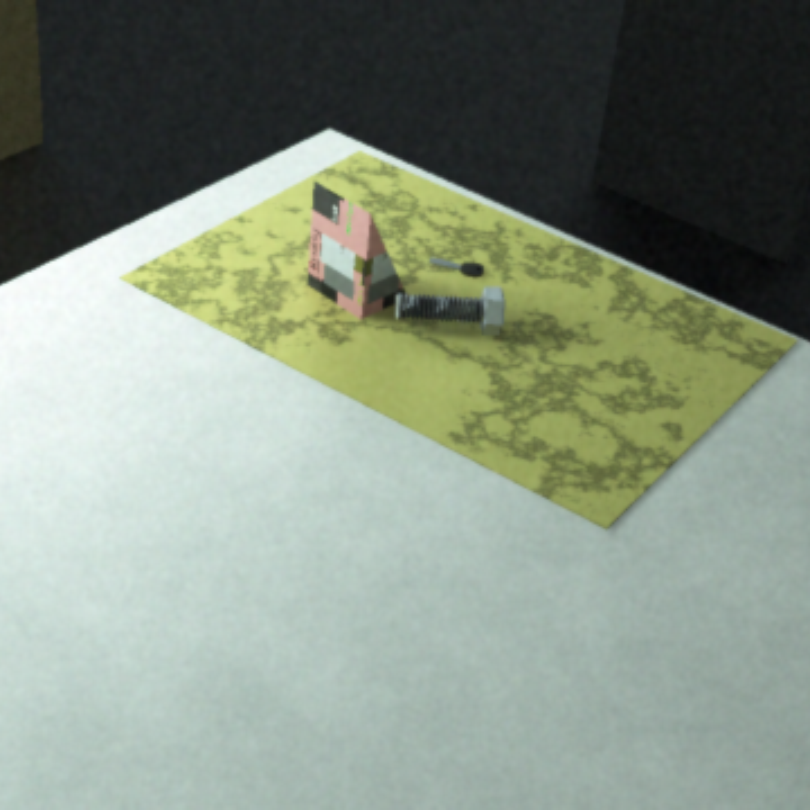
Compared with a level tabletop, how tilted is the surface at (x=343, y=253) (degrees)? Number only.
90
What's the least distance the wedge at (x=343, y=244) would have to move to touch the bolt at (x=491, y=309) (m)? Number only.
0.012
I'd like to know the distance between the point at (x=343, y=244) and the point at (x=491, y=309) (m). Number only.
0.118
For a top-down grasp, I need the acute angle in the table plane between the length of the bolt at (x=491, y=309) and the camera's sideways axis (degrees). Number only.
3
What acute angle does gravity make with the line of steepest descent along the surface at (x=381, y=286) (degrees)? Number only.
0
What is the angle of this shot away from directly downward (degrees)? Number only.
54
